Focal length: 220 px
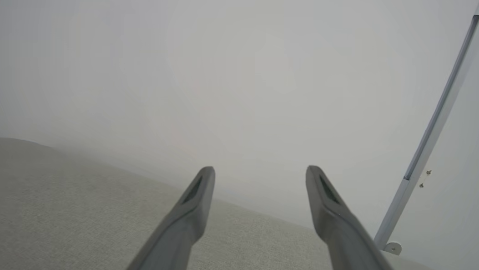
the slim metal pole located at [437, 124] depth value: 47 centimetres.
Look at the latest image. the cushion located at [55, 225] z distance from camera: 31 centimetres.
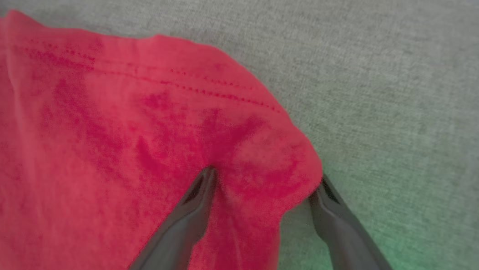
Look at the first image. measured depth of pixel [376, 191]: 52 centimetres.
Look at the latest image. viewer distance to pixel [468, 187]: 9 centimetres.
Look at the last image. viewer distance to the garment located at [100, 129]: 13 centimetres.
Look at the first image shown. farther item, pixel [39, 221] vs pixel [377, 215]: Pixel [377, 215].
